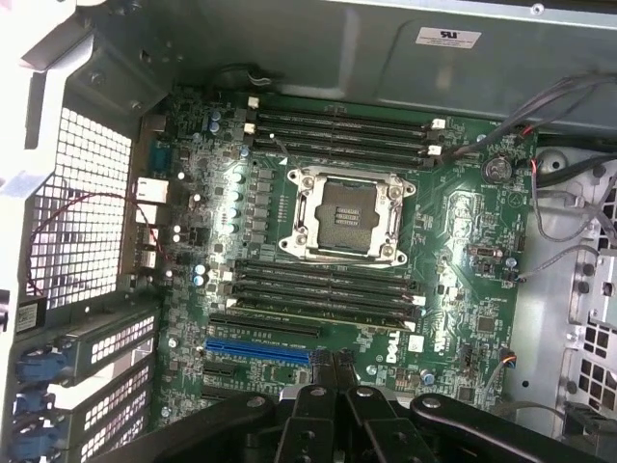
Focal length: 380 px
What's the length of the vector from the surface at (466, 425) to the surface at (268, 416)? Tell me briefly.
The distance is about 4.6cm.
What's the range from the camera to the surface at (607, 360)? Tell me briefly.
That's 29.2cm.
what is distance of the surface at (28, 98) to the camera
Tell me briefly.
The surface at (28, 98) sits about 18.1cm away.
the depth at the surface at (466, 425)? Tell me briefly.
The surface at (466, 425) sits about 8.6cm away.
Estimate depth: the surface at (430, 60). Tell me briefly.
The camera is 22.8cm from the surface at (430, 60).
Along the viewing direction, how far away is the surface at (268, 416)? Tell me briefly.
Roughly 9.2cm.
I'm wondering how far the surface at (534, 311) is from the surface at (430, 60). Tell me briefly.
My estimate is 23.0cm.
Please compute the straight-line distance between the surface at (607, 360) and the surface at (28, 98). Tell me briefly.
~41.8cm
